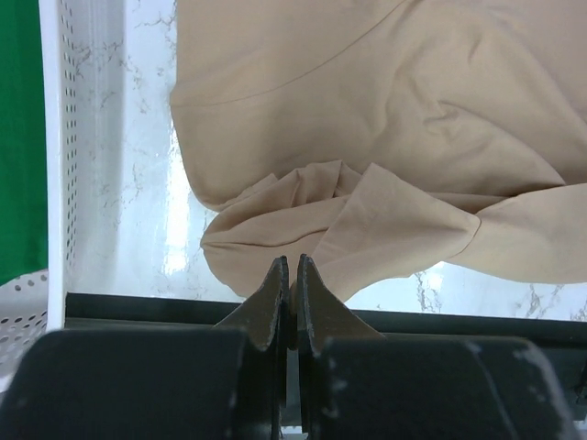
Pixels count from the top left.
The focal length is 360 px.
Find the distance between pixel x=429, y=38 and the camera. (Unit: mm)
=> 317 mm.
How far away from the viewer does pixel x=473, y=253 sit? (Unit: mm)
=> 348 mm.
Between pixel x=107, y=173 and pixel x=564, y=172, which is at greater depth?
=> Pixel x=564, y=172.
